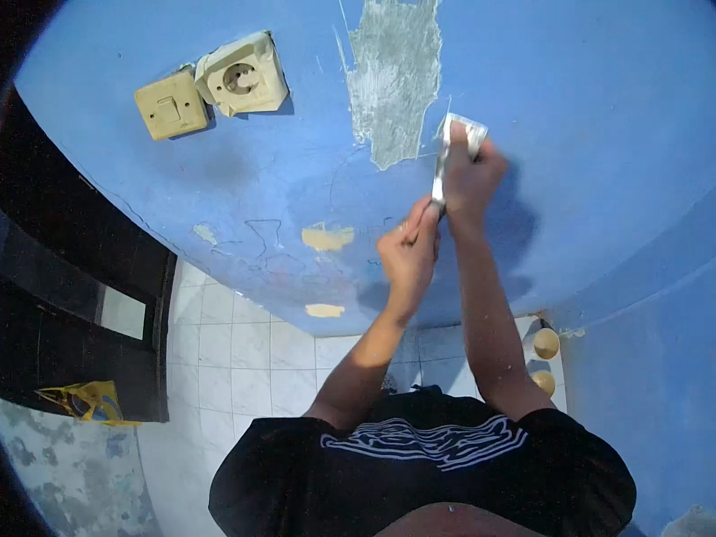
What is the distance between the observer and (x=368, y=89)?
0.25 m

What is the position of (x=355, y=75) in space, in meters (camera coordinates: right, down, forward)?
(-0.008, -0.195, 0.229)

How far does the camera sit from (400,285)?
0.34m

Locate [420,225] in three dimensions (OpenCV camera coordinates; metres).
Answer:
(0.076, -0.054, 0.331)

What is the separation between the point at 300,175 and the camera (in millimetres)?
373

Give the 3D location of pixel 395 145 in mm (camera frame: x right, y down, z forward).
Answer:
(45, -158, 325)

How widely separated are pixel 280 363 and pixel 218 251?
4.151 feet

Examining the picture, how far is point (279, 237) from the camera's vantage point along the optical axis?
1.734 feet

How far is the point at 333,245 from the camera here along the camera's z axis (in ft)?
1.88

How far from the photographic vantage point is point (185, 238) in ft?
1.65

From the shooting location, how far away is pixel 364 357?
14.94 inches

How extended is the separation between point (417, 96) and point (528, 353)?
1554 mm

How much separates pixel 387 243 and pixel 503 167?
6.57 inches

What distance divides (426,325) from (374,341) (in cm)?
117.3

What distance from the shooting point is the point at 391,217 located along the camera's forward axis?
48.3cm

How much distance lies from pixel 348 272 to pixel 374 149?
426 millimetres

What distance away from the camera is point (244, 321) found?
5.911ft

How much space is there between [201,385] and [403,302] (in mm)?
2001
